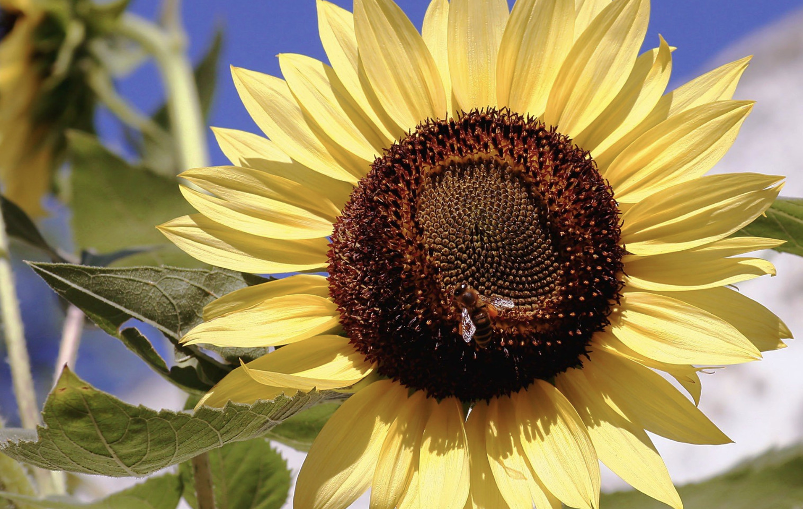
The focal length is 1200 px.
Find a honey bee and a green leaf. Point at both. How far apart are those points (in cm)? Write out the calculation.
Honey bee: pixel (478, 314), depth ≈ 28.6 cm
Green leaf: pixel (151, 308), depth ≈ 28.8 cm
Offset across the image ≈ 7.8 cm
Depth offset = 28.8 − 28.6 = 0.2 cm
Total distance = √(offset across the image² + depth offset²) = √(7.8² + 0.2²) = 7.8 cm
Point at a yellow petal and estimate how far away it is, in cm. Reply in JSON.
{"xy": [242, 247], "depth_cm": 30.7}
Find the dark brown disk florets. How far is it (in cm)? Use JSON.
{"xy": [483, 244], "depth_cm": 29.5}
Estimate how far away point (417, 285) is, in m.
0.30
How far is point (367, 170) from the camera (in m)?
0.32
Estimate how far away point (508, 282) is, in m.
0.30
